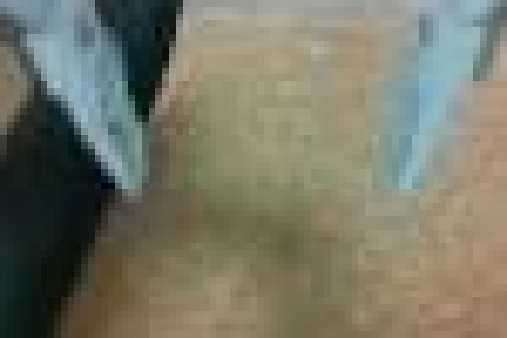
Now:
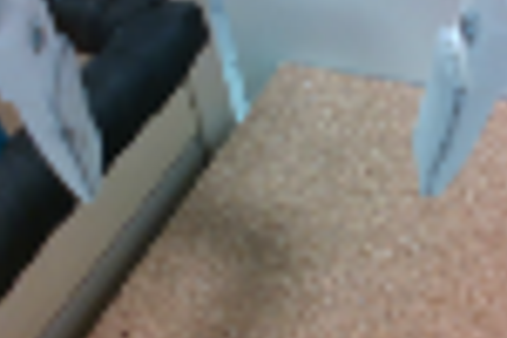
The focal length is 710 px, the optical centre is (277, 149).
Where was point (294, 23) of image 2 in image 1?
out of view
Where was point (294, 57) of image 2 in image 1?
out of view
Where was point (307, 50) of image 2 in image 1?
out of view
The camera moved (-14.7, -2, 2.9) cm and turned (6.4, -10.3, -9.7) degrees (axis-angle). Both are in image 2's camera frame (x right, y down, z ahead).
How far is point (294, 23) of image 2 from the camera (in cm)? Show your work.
Same point in image 1: out of view, so can't triangulate
Depth by eye ≈ 48.6 cm
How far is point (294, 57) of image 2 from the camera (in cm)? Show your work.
Same point in image 1: out of view, so can't triangulate
Depth by eye ≈ 50.2 cm
